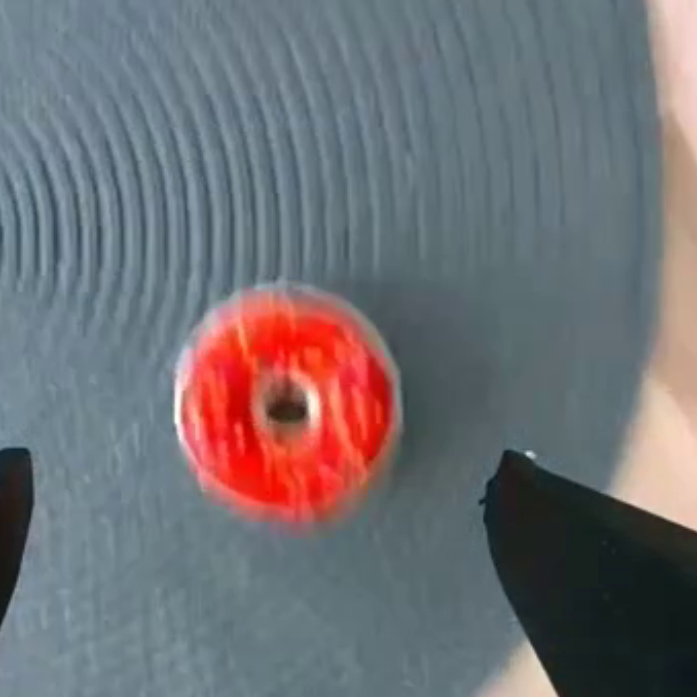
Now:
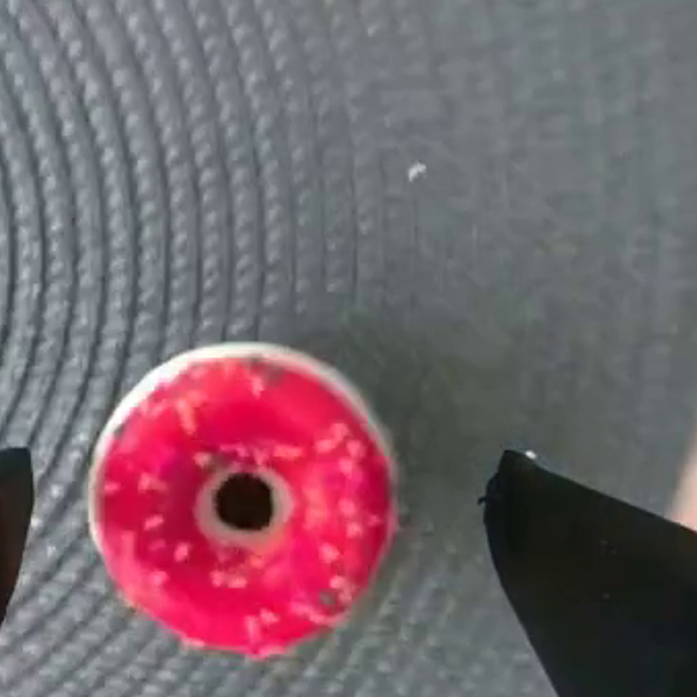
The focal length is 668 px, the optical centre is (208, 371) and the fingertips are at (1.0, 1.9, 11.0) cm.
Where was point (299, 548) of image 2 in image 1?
[325, 431]
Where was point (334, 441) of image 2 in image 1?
[351, 355]
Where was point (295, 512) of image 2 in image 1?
[322, 405]
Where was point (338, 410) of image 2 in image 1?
[354, 333]
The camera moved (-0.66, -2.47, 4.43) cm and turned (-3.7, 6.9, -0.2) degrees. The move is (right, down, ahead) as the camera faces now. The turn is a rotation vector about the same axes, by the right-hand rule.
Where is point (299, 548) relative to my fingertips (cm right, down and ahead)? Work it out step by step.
In image 1: (325, 431)
Lens distortion: small
With the camera's turn undone = (325, 431) rotated by (3.7, -6.9, 0.2) degrees = (243, 387)
Parallax in y = 387 - 548 = -161 px
Pixels from centre = 387 - 371 = 16 px
Depth = (focal length · move down - pixels from centre · move ahead) / parallax = (668 · (-2.47) - 16 · 4.43) / (-161) = (-1649.96 - 70.88) / (-161) = -1720.84 / (-161) = 10.7 cm
Right of the camera = (x - centre x) · depth / focal length = (299 - 208) · 10.7 / 668 = 1.5 cm
Down from the camera = (y - centre y) · depth / focal length = (548 - 371) · 10.7 / 668 = 2.8 cm
From the fingertips = (right, down, depth) - fingertips = (1.5, 2.8, 10.7) - (1.0, 1.9, 11.0) = (0.5, 0.9, -0.3) cm
Between the fingers? yes
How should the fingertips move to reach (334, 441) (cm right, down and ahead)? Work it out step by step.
In image 1: (351, 355)
Lens distortion: small
With the camera's turn undone = (351, 355) rotated by (3.7, -6.9, 0.2) degrees = (269, 313)
Parallax in y = 313 - 441 = -128 px
Pixels from centre = 313 - 371 = -58 px
Depth = (focal length · move down - pixels from centre · move ahead) / parallax = (668 · (-2.47) - (-58) · 4.43) / (-128) = (-1649.96 - (-256.94)) / (-128) = -1393.02 / (-128) = 10.9 cm
Right of the camera = (x - centre x) · depth / focal length = (334 - 208) · 10.9 / 668 = 2.1 cm
Down from the camera = (y - centre y) · depth / focal length = (441 - 371) · 10.9 / 668 = 1.1 cm
From the fingertips = (right, down, depth) - fingertips = (2.1, 1.1, 10.9) - (1.0, 1.9, 11.0) = (1.1, -0.8, -0.1) cm
Between the fingers? yes
